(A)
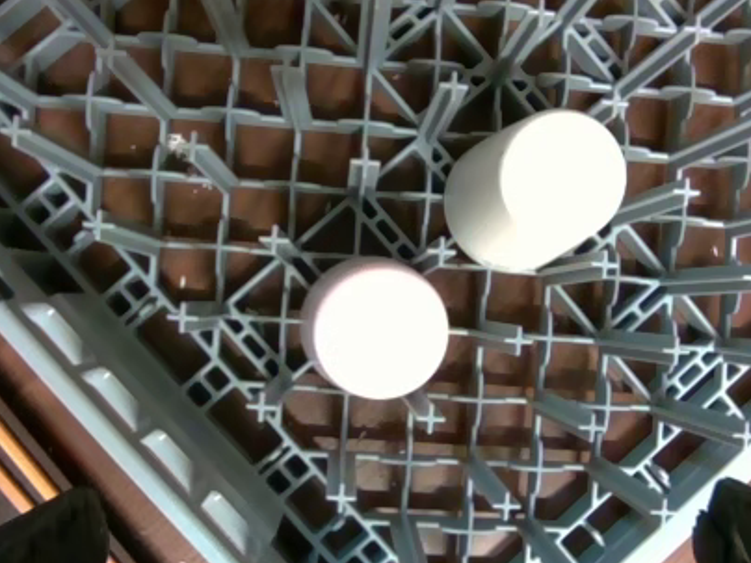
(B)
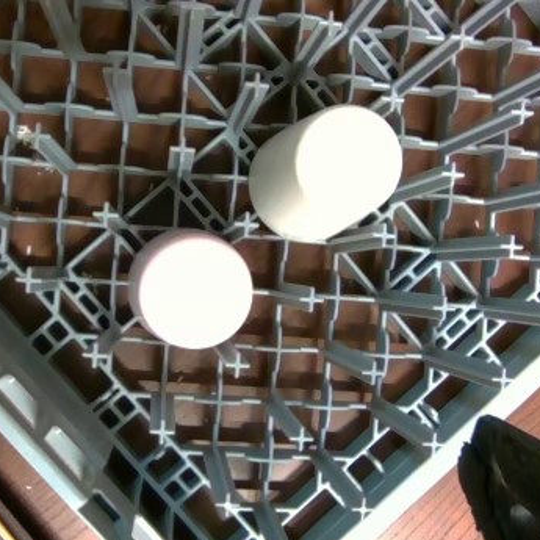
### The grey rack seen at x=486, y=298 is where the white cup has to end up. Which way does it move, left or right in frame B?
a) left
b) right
b

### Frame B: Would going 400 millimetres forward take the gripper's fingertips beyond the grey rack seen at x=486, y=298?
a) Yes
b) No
a

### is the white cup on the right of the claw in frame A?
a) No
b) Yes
b

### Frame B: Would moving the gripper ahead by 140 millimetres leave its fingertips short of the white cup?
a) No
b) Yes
b

